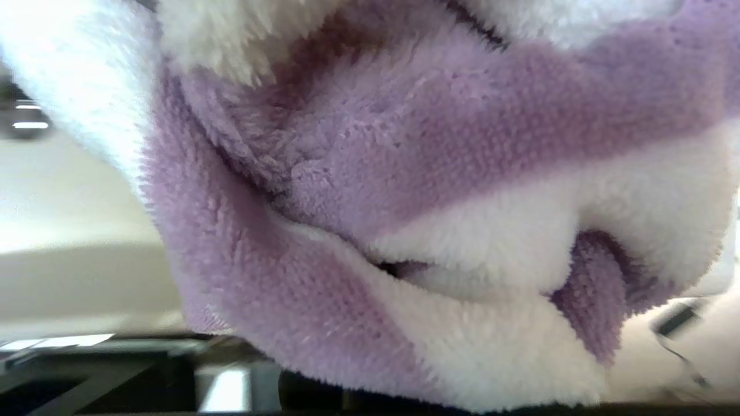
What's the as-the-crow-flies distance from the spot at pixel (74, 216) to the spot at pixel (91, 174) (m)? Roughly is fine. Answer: About 0.06 m.
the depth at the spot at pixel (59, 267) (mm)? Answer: About 433 mm.
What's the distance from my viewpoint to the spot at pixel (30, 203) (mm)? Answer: About 426 mm.
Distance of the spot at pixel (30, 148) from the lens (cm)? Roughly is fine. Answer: About 41 cm.
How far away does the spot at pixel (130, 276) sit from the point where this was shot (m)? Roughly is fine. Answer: About 0.41 m.
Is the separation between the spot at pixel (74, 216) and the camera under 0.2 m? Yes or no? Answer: No.
